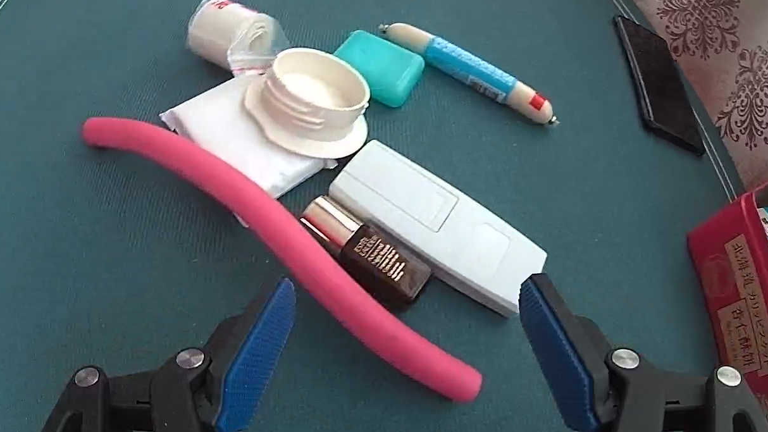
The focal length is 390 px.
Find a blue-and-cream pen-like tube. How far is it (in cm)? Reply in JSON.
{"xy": [474, 69], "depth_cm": 23.2}
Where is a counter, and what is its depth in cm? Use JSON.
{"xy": [95, 275], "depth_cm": 13.5}
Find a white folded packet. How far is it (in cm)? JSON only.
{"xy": [234, 142], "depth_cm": 16.7}
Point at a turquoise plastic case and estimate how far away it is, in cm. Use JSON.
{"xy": [383, 66], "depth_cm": 21.5}
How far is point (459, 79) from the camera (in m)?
0.239
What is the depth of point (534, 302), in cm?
10.3
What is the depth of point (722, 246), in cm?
18.5
